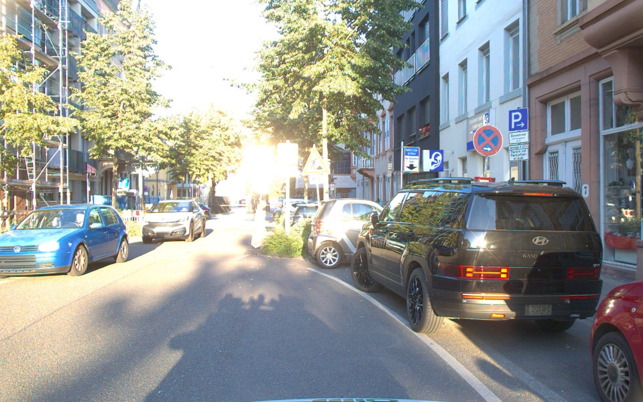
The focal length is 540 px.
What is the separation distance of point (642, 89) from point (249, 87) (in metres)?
12.0

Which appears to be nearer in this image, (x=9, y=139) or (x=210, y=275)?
(x=210, y=275)

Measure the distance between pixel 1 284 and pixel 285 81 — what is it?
35.2 ft

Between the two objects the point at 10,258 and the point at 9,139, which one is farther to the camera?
the point at 9,139

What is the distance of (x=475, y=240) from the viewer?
5.42m

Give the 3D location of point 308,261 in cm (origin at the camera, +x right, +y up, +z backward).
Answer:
(-48, -156, -1402)

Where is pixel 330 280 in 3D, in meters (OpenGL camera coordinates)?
(0.08, -1.50, -10.28)

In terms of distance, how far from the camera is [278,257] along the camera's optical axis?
15003mm

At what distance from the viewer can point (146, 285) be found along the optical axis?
9647mm

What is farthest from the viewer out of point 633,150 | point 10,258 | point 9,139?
point 9,139

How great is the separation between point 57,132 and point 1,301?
8011mm

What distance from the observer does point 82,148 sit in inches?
1393

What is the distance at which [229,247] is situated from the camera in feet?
60.5

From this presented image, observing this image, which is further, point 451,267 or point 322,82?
point 322,82

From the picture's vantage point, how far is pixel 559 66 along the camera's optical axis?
1283 centimetres

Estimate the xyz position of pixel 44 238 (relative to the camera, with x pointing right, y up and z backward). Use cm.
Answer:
(-555, -76, -1063)

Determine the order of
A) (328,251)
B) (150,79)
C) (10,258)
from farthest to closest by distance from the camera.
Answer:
1. (150,79)
2. (328,251)
3. (10,258)

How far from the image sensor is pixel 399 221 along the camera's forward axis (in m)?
7.57

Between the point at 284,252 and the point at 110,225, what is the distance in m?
4.77

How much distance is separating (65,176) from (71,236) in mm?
19369

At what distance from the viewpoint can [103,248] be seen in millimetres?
11885

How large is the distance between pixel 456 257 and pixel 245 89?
13.6m

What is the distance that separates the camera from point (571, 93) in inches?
507
